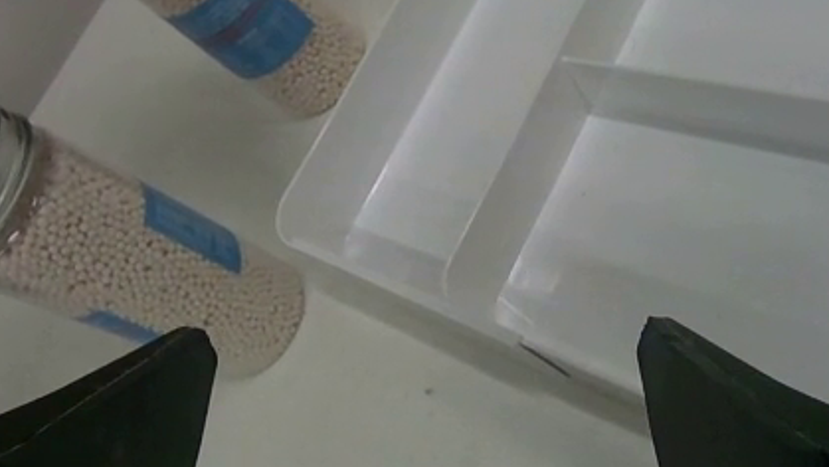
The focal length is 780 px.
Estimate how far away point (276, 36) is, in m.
0.365
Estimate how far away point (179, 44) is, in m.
0.519
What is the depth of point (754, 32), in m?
0.286
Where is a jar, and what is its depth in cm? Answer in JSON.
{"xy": [8, 210], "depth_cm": 24.8}
